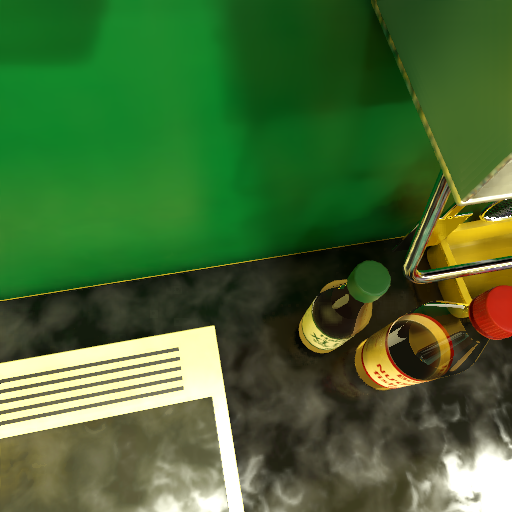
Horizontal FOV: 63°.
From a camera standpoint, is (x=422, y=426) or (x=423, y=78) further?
(x=422, y=426)

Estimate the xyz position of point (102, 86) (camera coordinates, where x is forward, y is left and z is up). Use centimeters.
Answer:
(23.6, 8.7, 9.6)

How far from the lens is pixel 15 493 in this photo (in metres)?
0.416

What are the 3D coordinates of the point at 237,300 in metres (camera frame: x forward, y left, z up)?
(0.515, 0.023, -0.055)

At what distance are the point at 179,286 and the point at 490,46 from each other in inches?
16.88

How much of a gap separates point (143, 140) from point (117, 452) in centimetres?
33.1

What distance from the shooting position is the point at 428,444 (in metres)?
0.465

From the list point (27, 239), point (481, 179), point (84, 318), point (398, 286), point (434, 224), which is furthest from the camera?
point (398, 286)

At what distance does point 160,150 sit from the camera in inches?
11.72

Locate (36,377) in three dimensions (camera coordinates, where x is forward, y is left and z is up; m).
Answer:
(0.461, 0.244, -0.135)

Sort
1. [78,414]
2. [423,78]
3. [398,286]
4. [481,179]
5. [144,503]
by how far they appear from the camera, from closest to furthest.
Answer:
[481,179], [423,78], [144,503], [78,414], [398,286]

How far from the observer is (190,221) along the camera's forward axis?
1.331 feet

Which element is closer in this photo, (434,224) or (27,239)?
(434,224)

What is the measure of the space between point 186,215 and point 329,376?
0.832 feet

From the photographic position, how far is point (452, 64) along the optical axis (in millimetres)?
162

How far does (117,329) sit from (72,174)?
24.1cm

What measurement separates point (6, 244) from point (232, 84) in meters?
0.264

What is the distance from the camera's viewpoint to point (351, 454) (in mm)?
456

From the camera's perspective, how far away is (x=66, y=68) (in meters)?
0.220

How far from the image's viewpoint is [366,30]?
0.235 meters

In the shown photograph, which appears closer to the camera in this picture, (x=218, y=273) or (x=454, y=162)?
(x=454, y=162)

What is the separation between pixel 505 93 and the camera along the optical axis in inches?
5.43

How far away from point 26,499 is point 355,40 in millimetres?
499
